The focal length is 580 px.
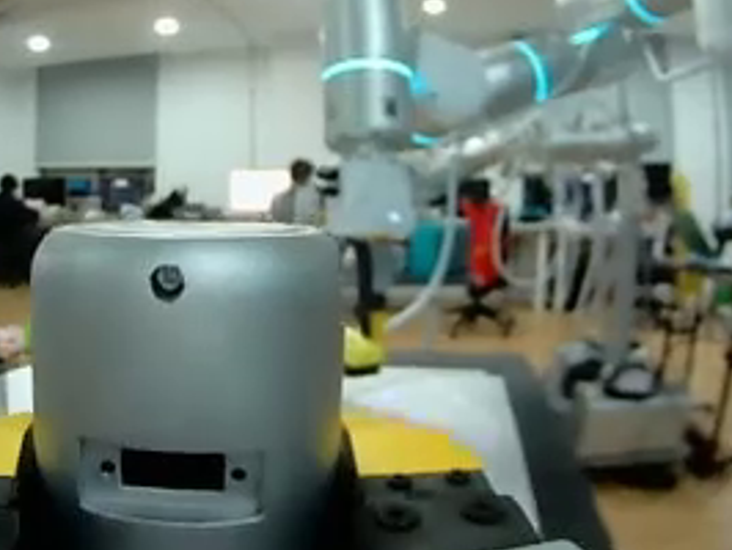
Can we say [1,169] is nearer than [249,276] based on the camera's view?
No

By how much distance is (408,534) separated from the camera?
7.6 cm

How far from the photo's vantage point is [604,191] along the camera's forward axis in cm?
449.6

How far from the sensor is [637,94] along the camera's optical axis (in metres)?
4.721

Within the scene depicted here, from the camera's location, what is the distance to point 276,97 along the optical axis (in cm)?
504.6

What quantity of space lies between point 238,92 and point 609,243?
12.876ft

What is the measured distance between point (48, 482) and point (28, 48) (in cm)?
587.4

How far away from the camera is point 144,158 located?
5.233m

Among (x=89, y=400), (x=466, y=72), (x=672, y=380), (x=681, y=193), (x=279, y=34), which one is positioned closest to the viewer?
(x=89, y=400)

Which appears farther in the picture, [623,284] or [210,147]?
[210,147]

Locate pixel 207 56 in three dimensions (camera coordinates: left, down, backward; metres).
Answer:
(1.448, -2.061, -5.070)

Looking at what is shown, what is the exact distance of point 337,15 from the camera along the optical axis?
58.8 centimetres

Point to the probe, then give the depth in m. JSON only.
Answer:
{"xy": [185, 510], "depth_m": 0.076}

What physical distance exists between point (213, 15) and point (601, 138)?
142.81 inches

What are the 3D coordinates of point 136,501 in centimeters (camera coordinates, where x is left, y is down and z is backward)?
(3.0, 3.4, -7.5)

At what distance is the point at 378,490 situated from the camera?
86mm

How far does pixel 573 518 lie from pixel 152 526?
425mm

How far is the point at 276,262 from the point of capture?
0.079 meters
